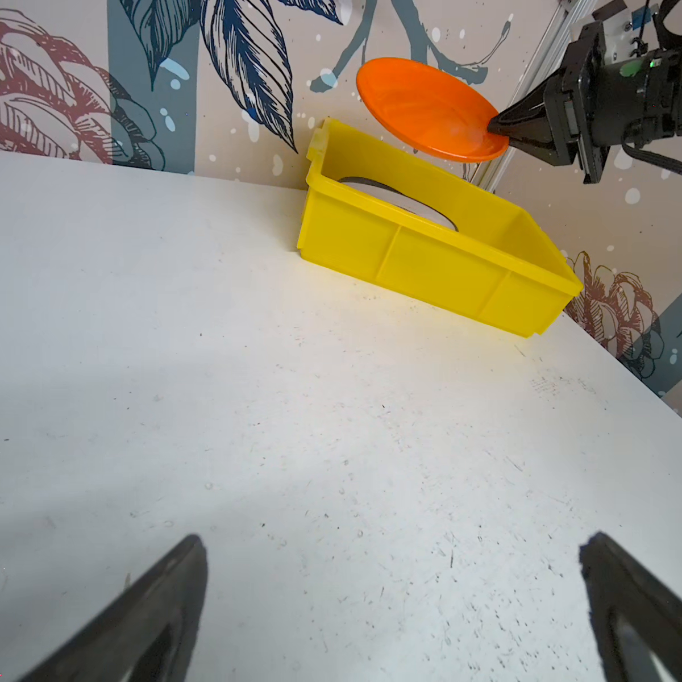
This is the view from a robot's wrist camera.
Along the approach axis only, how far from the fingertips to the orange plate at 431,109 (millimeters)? Approximately 351 mm.
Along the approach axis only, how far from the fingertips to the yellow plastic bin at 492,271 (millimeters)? Approximately 387 mm.
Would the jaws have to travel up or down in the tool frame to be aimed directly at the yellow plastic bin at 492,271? Shift down.
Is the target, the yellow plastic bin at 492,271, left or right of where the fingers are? Right, as far as I can tell.
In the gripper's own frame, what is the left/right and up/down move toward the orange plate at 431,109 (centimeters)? The gripper should go 3.7 cm right and 10.1 cm up.
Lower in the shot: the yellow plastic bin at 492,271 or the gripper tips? In the shot, the gripper tips appear lower than the yellow plastic bin at 492,271.
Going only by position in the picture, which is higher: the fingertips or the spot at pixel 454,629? In the picture, the fingertips appear higher than the spot at pixel 454,629.
